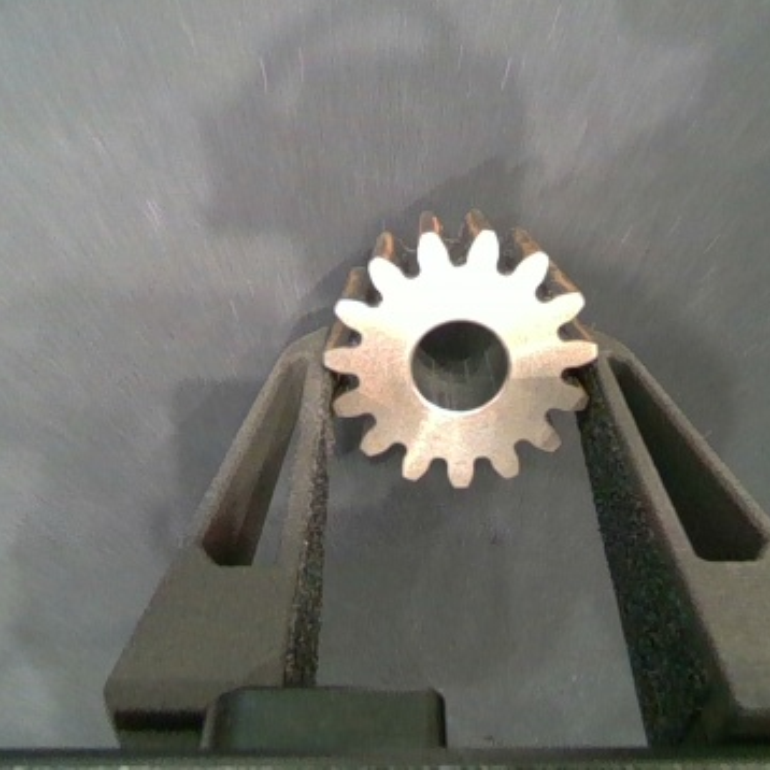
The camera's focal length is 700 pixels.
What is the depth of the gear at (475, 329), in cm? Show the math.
True size ≈ 3.9 cm
Opposite edges: (404, 444), (532, 240)
Size in the image = sqrt((532 - 404)^2 + (444 - 240)^2) = 241 px
Depth = focal length * true size / size in the image = 700 * 3.9 / 241 = 11.3 cm
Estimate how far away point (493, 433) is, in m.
0.114
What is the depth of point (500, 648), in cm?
17.0
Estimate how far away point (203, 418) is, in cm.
15.3
